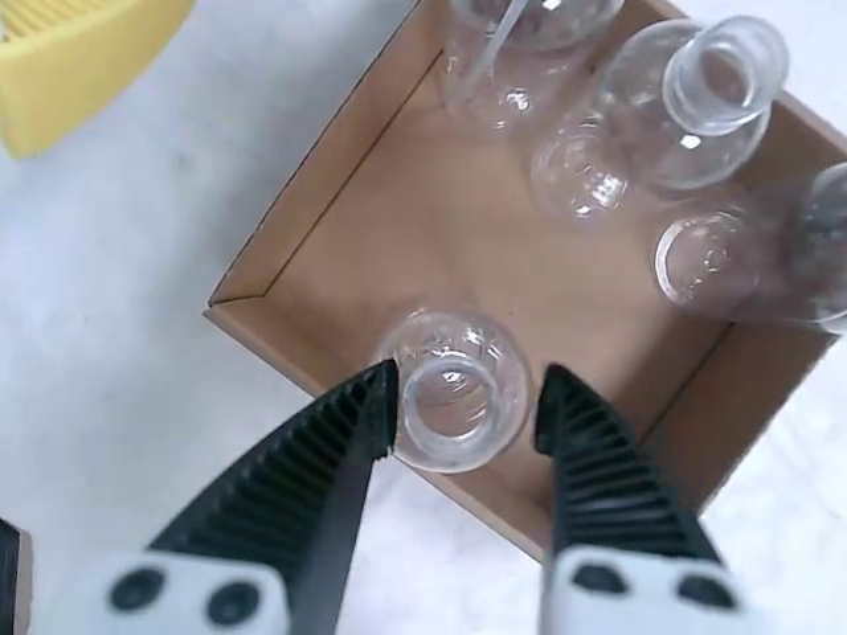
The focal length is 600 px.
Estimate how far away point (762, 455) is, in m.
0.235
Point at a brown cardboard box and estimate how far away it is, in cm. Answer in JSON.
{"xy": [401, 212], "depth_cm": 23.0}
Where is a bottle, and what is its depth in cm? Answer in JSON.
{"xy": [675, 113], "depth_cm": 12.5}
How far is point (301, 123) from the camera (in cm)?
23.4
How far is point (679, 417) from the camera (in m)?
0.218
